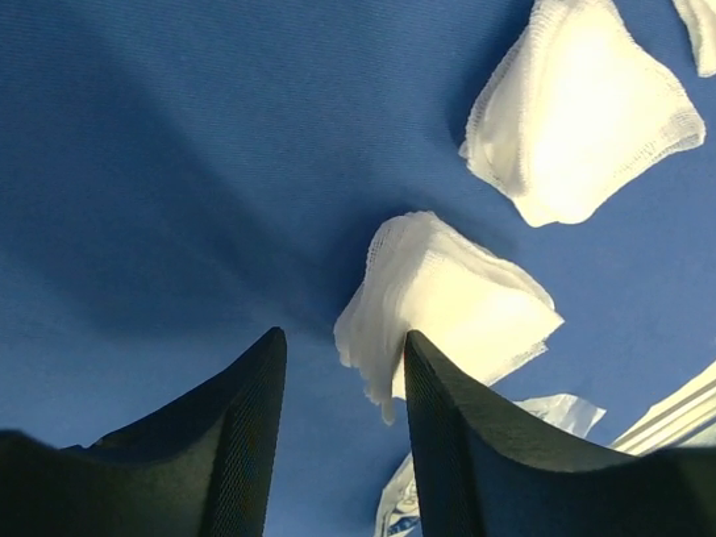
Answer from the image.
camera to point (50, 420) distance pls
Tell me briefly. The depth is 153mm.
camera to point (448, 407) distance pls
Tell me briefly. The depth is 92mm.
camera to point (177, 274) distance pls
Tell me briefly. The depth is 139mm.
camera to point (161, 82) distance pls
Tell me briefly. The depth is 107mm.
